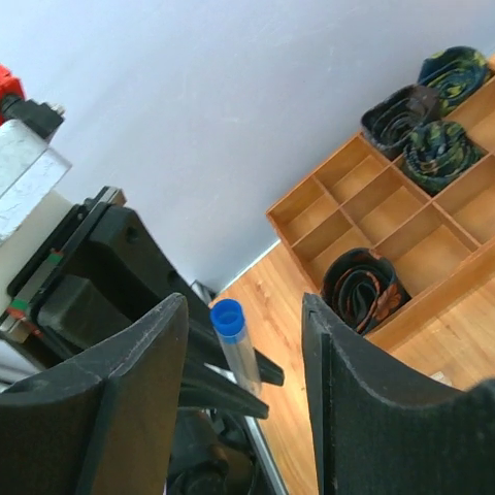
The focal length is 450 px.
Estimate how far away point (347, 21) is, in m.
0.556
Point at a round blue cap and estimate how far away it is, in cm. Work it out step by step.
Location: (228, 319)
Endpoints: (219, 301), (237, 337)
Apparent size = sqrt((237 - 219)**2 + (337 - 301)**2) = 40 px
Physical size ~ 1.6 cm
Depth = focal length * physical size / apparent size = 450 * 1.6 / 40 = 18.0 cm
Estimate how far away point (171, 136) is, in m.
0.567
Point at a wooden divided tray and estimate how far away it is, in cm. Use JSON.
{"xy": [450, 236], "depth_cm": 51.8}
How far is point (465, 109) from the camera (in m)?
0.546
